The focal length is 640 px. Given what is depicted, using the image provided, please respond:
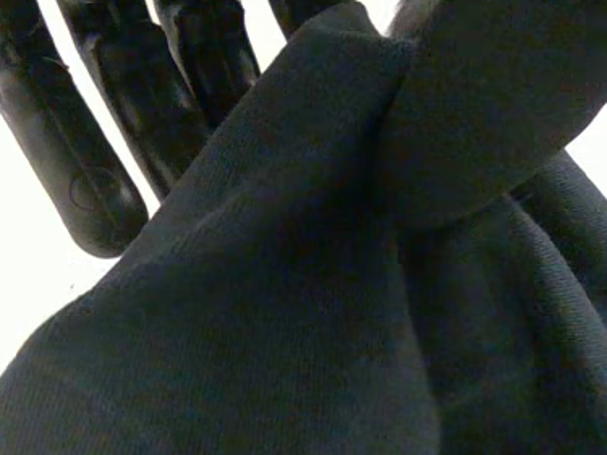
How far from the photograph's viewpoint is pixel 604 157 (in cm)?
68.5

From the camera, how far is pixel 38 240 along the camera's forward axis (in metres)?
0.680

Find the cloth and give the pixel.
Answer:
(243,416)

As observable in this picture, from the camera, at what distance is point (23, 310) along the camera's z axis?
682 mm

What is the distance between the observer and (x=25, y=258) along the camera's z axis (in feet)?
2.220

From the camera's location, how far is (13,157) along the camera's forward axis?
0.660 m
